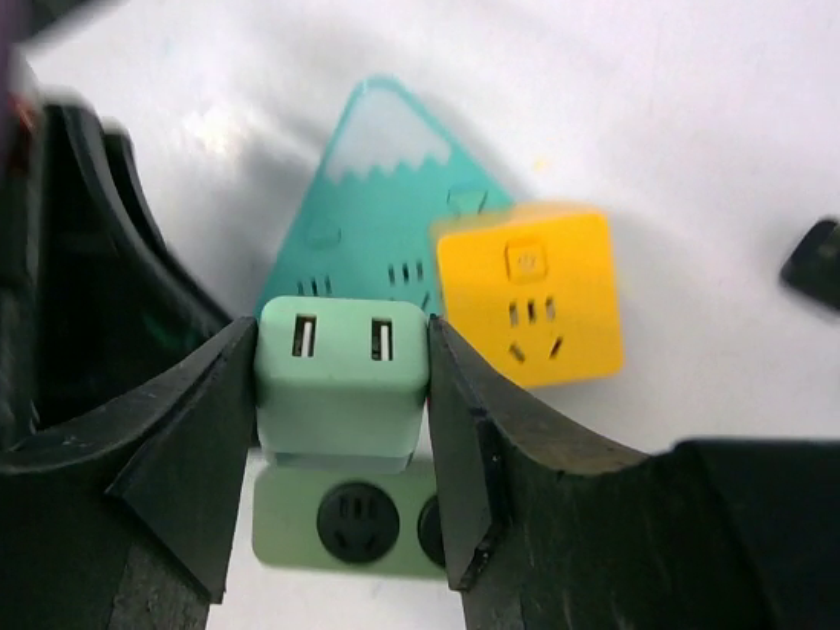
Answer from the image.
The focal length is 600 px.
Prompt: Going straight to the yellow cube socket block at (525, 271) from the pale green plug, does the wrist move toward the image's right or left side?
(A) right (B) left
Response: A

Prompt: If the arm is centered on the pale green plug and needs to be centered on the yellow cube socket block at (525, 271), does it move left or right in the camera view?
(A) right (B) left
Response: A

